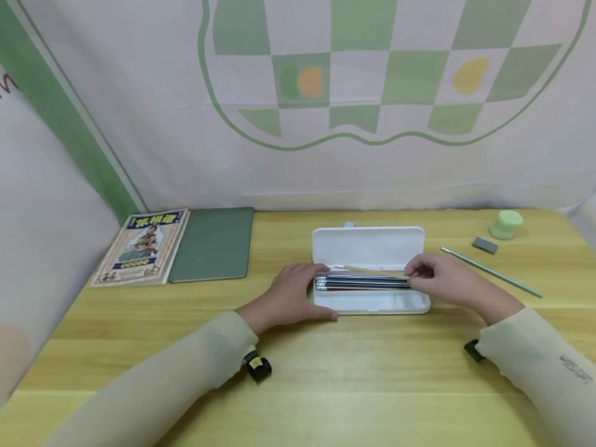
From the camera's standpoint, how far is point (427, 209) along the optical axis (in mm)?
682

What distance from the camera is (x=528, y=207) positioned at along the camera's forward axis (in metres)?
0.623

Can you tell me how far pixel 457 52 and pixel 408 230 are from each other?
1.010 ft

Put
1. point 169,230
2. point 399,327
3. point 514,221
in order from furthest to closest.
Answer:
point 169,230
point 514,221
point 399,327

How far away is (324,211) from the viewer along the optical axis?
70.9cm

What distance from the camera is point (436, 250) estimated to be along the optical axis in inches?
23.06

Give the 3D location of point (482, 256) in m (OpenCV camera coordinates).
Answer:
(0.366, 0.074, 0.565)

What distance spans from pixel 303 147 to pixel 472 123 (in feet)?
0.975

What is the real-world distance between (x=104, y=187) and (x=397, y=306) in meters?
0.627

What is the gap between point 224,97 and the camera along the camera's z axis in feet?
1.574

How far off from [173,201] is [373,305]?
1.662 ft

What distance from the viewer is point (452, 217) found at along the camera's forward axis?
0.652 m

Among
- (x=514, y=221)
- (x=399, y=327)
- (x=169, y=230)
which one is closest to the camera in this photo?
(x=399, y=327)

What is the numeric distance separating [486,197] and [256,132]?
52.7cm

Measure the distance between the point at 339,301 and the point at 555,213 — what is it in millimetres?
539

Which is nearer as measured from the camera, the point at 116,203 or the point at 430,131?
the point at 430,131

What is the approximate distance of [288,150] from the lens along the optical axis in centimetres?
56.3

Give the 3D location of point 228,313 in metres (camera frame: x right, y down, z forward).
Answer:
(-0.096, 0.139, 0.422)

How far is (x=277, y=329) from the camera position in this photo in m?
0.496

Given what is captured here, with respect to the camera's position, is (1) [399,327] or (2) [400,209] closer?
(1) [399,327]

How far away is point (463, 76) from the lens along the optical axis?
1.395 feet

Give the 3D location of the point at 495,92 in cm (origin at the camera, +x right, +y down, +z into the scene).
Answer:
(31.1, -23.0, 44.6)

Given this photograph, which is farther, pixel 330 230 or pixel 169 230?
pixel 169 230
